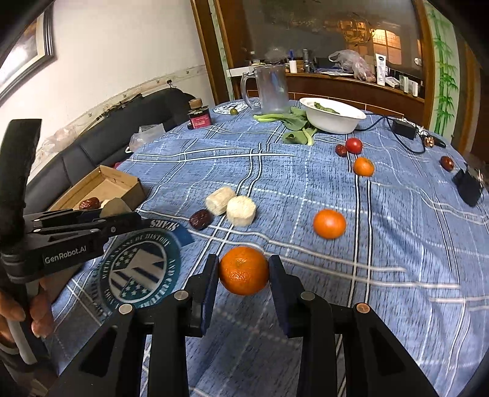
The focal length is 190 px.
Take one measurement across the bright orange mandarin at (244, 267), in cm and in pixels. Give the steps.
Actual size ≈ 3.2 cm
Endpoints: (244, 246), (244, 295)
Apparent size = 295 − 246 = 49 px
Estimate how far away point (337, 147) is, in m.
0.282
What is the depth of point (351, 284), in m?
0.137
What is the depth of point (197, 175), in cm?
30.4
